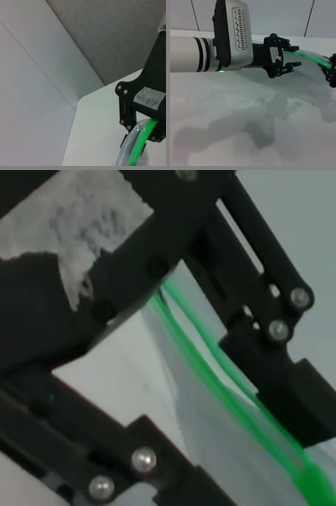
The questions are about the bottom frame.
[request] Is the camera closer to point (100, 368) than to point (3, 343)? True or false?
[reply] false
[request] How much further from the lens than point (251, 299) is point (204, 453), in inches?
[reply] Estimated 12.2 inches.
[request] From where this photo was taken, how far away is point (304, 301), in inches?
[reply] Point (304, 301) sits about 8.2 inches away.
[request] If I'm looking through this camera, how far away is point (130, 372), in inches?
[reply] Roughly 22.4 inches from the viewpoint.
